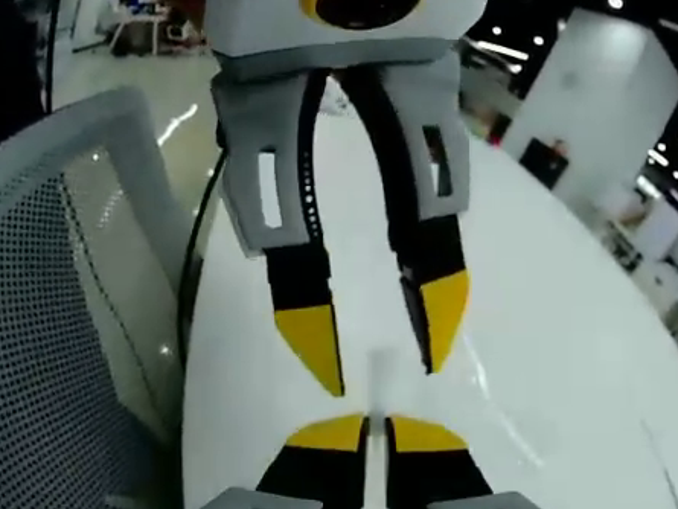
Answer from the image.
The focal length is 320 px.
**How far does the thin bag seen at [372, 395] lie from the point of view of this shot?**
23.1 centimetres

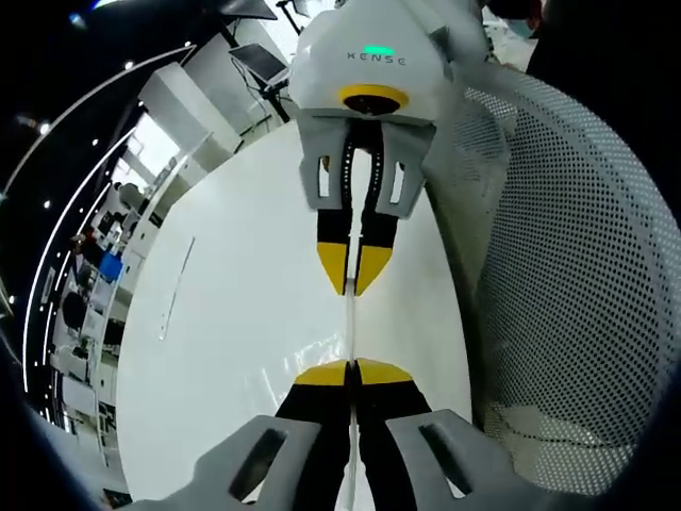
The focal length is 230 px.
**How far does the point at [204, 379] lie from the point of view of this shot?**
26.7 centimetres

